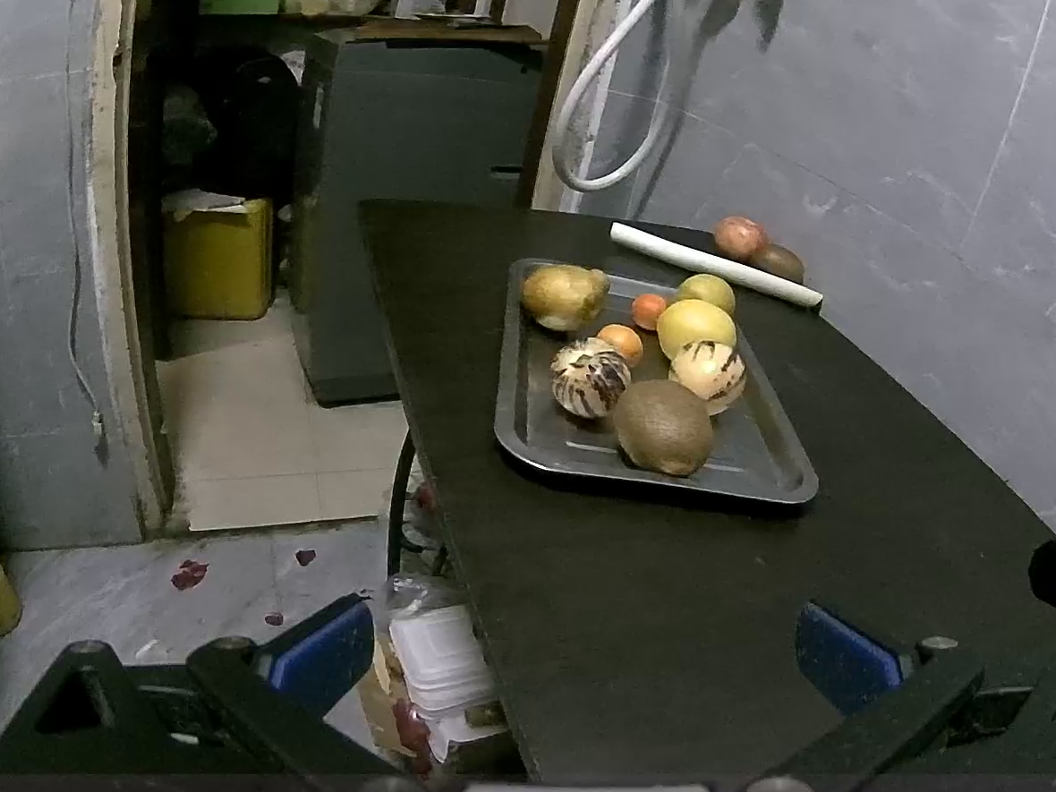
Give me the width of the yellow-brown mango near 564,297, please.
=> 0.063 m.
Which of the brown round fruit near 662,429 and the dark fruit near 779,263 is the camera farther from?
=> The dark fruit.
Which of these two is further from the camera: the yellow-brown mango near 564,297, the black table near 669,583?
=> The yellow-brown mango.
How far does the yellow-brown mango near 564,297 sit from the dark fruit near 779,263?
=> 0.350 m.
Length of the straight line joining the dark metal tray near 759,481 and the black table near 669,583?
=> 0.125 m.
